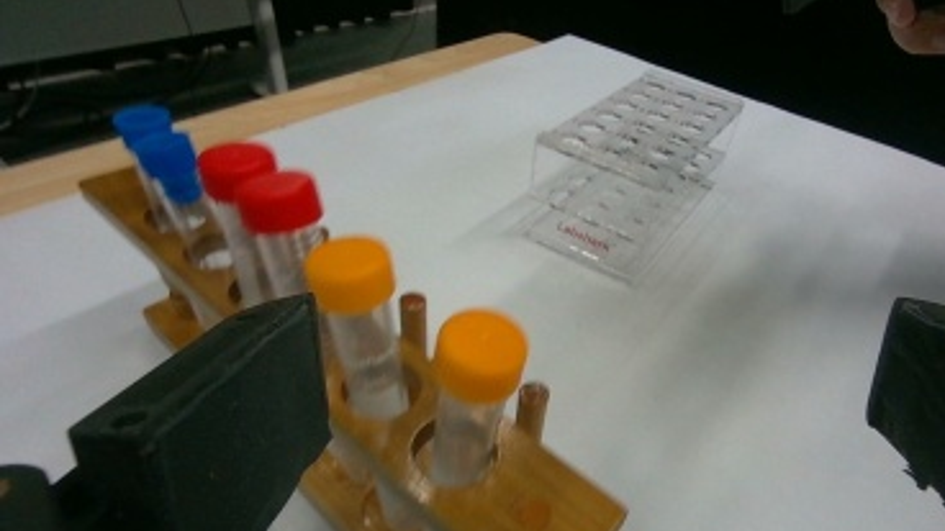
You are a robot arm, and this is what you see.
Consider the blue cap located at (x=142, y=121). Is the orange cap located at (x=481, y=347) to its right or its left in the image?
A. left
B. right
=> B
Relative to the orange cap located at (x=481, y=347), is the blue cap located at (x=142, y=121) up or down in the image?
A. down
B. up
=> B
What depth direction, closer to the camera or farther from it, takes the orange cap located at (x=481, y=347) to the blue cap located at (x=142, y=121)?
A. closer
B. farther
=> B
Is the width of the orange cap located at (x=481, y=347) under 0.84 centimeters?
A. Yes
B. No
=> B
